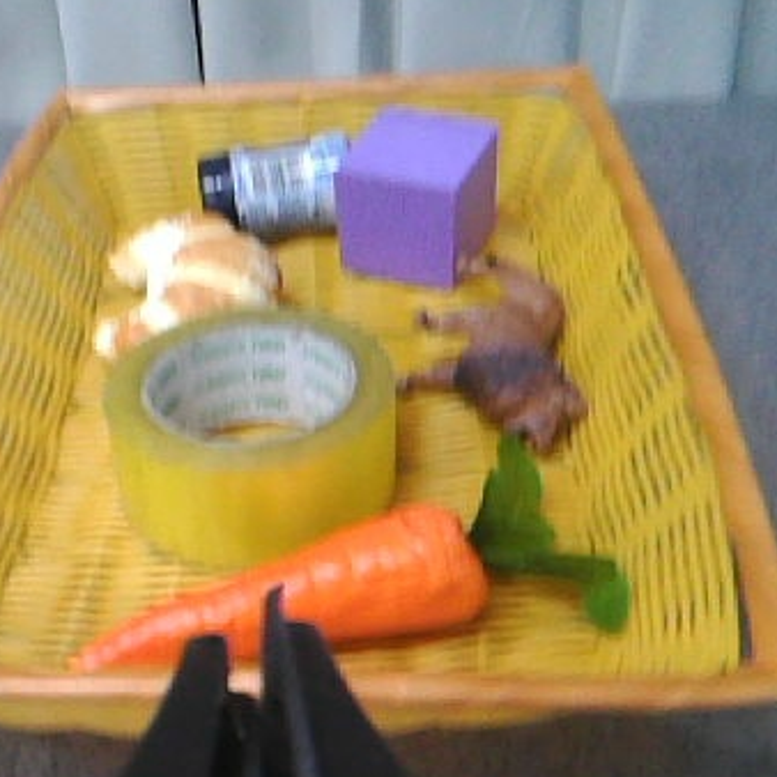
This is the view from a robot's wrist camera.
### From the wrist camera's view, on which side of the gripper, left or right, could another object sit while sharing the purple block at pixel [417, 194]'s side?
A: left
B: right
B

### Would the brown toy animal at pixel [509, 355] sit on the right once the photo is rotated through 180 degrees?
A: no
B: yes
A

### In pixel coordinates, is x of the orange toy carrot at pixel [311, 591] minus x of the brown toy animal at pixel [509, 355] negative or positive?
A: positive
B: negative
B

